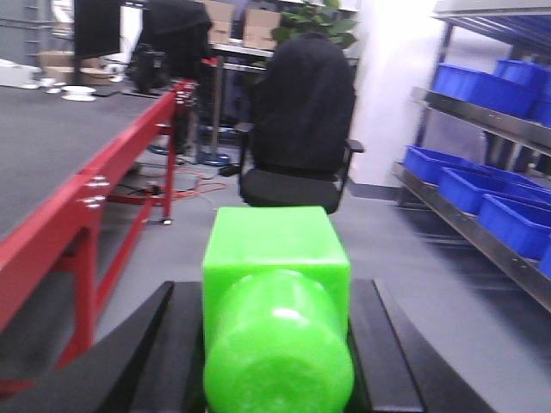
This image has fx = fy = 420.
From where this photo was taken, how far away is pixel column 14, row 110? [feet]
about 4.5 feet
Is pixel column 69, row 71 less than 10 feet away from where the picture was taken?
yep
If I'm looking through this camera, how far away is the green block located at column 275, row 259? [feet]
about 0.3 feet
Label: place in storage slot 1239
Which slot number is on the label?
1239
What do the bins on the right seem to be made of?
Plastic
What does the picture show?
A bright green object with a rounded front sits between dark gripper fingers, in a workshop with a red-framed table, a black chair and blue bins on shelves.
What's the range from the camera to pixel column 362, row 170? [feet]
about 10.0 feet
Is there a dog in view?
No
